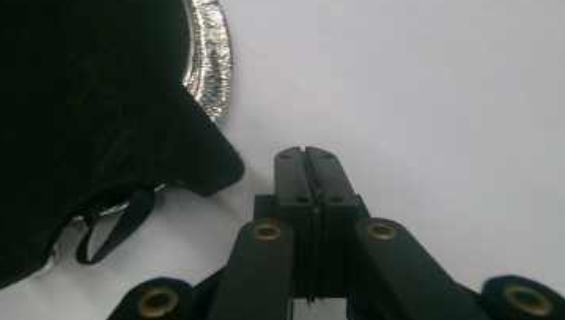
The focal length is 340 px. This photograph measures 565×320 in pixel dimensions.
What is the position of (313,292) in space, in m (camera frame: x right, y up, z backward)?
(0.007, -0.029, -0.076)

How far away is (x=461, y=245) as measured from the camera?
121 mm

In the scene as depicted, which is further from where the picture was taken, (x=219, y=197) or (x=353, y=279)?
(x=219, y=197)

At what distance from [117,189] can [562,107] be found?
0.644 ft

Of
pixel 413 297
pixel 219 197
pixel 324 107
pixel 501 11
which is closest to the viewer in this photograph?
pixel 413 297

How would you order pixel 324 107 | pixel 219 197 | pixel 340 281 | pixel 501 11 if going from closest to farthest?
pixel 340 281, pixel 219 197, pixel 324 107, pixel 501 11

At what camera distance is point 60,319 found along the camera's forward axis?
0.088 meters

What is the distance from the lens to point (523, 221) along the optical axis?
13.1 centimetres

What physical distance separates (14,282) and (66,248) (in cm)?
1.4

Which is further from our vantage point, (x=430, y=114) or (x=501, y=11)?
(x=501, y=11)

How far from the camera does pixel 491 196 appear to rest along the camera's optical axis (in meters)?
0.133

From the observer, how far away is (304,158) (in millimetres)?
97

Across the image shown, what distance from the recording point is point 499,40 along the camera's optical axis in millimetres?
180

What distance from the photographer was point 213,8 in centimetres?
14.4

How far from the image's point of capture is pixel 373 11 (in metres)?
0.170

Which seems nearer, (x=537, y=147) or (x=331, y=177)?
(x=331, y=177)

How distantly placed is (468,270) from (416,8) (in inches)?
5.19

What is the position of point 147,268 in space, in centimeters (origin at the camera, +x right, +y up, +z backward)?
(-3.9, -3.1, -9.7)

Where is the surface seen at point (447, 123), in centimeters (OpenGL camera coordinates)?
(7.0, 1.5, -14.6)

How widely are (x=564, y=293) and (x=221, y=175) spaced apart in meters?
0.124

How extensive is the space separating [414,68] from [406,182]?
0.195ft

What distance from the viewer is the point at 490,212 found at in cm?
13.0
